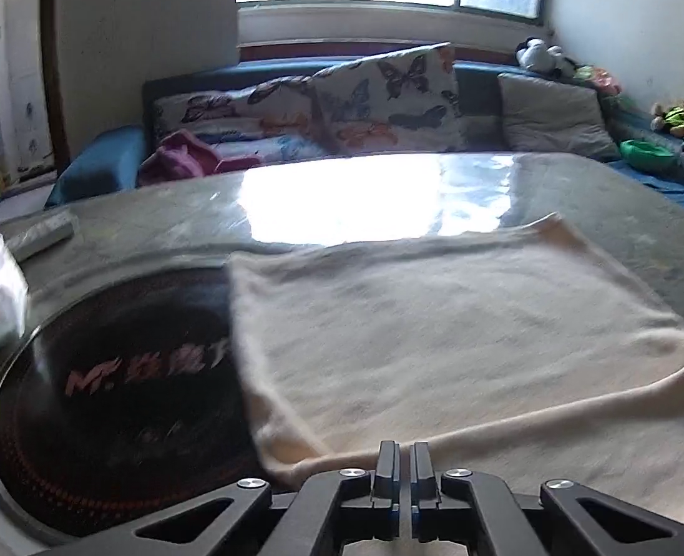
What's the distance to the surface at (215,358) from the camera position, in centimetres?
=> roughly 25.7cm
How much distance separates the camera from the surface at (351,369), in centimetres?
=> roughly 23.7cm
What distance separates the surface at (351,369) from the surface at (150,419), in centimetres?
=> roughly 10.9cm
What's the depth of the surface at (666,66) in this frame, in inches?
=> roughly 72.8in
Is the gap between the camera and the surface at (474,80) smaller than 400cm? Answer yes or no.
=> yes
